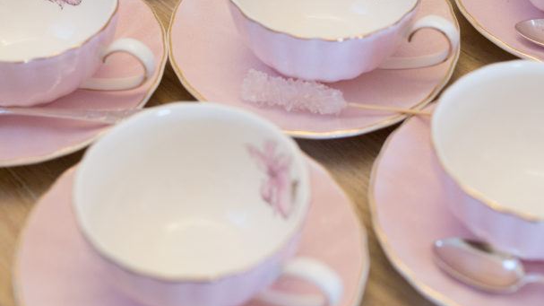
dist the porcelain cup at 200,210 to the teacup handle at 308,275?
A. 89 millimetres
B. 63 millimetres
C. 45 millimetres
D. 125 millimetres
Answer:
A
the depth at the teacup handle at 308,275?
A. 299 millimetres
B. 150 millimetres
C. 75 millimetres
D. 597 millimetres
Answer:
D
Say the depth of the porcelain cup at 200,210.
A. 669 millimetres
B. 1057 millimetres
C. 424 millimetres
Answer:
A
